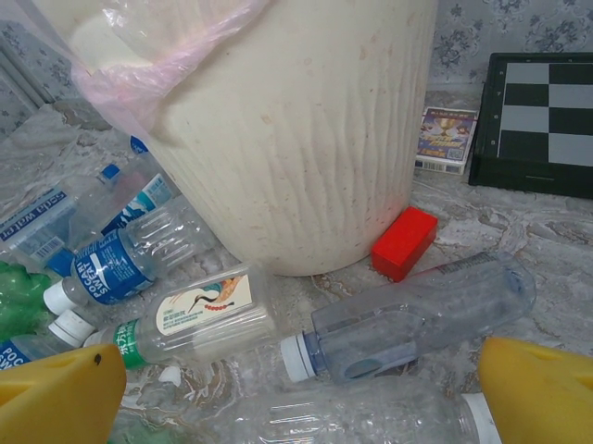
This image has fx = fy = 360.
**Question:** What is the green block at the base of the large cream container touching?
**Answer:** The block at the base of the cream container is red, not green, and it appears to rest against that container.

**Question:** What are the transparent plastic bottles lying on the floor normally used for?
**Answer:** Such bottles are normally used for holding beverages such as water.

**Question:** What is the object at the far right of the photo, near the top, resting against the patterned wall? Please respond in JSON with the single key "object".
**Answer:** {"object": "chessboard"}

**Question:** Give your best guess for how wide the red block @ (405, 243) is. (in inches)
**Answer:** 1.5 inches

